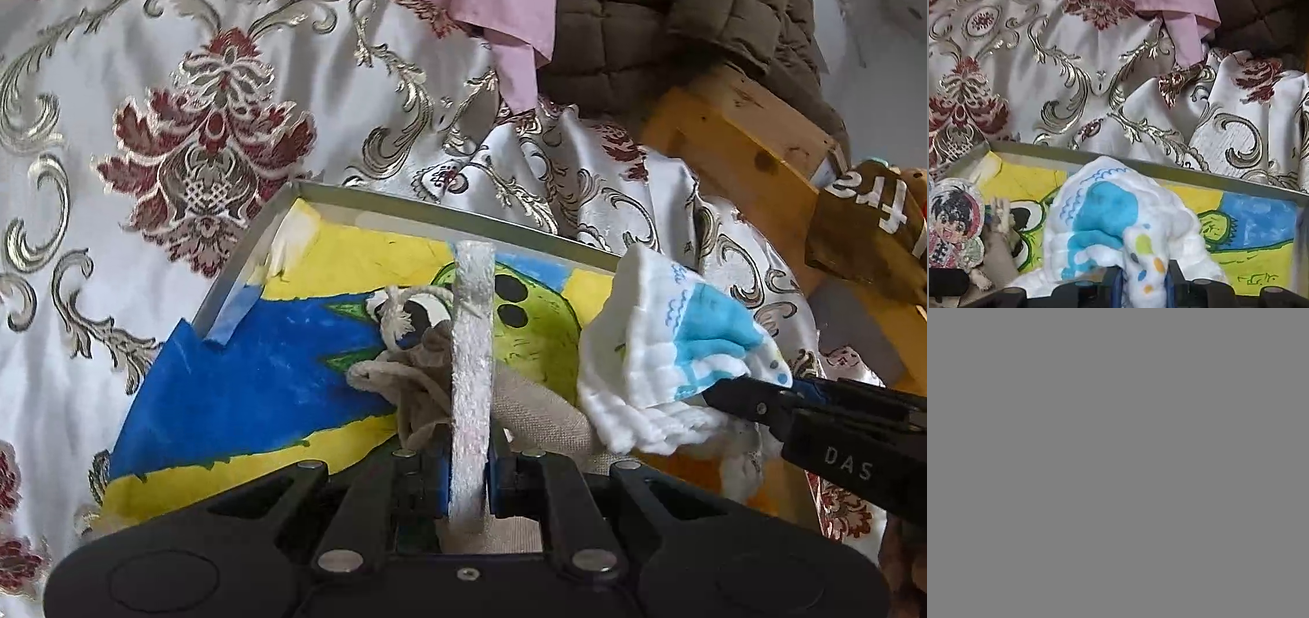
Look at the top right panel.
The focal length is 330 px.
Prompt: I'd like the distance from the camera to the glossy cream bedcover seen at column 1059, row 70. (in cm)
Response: 40.3 cm

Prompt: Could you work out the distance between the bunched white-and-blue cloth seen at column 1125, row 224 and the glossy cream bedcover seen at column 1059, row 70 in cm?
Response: 31.4 cm

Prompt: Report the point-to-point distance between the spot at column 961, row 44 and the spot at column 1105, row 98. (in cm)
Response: 23.1 cm

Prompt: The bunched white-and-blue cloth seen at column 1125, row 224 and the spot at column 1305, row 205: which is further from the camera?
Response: The spot at column 1305, row 205

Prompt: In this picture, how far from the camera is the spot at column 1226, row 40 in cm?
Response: 49.8 cm

